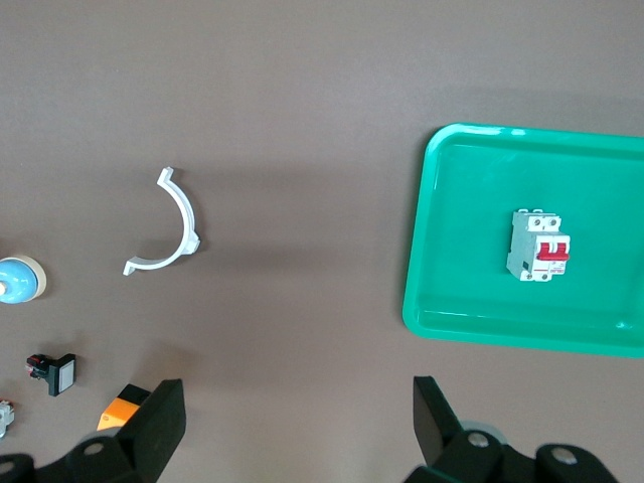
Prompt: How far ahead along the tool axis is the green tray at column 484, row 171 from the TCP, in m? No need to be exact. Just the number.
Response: 0.31

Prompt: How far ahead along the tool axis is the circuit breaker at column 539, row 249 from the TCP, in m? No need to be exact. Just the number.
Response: 0.25

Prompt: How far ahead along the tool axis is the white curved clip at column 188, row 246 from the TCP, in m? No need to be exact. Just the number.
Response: 0.33

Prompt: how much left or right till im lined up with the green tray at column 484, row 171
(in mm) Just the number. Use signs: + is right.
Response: 205

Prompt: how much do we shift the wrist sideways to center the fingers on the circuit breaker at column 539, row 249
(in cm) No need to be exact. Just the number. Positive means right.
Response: 25

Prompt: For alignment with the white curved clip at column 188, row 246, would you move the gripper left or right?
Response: left

